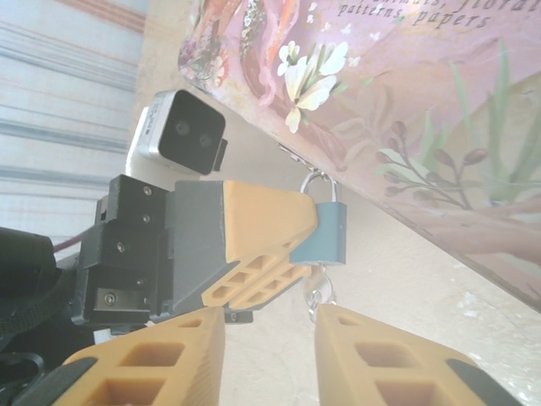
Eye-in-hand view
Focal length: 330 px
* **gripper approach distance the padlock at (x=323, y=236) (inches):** 1.7
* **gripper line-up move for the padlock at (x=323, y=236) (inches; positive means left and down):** -0.8, +0.0
